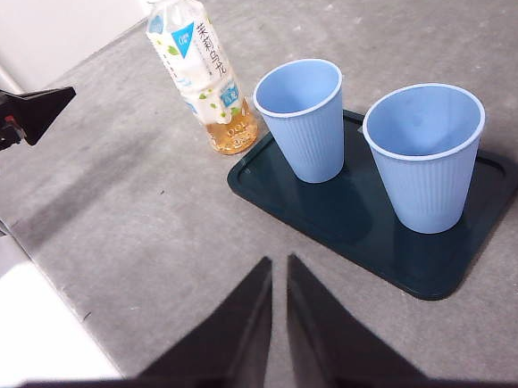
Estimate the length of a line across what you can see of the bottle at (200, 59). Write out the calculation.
Physical size ≈ 5.7 cm
Edge pixels: (171, 74), (222, 49)
Apparent size = √((222 - 171)² + (74 - 49)²) = 57 px
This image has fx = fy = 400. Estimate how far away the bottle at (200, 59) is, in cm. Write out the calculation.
Depth = focal length × physical size / apparent size = 400 × 5.7 / 57 = 40.0 cm
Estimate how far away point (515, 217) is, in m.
0.335
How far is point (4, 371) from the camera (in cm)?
38.1
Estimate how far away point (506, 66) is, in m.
0.455
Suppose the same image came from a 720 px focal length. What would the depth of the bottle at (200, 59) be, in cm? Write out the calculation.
Depth = focal length × physical size / apparent size = 720 × 5.7 / 57 = 72.0 cm
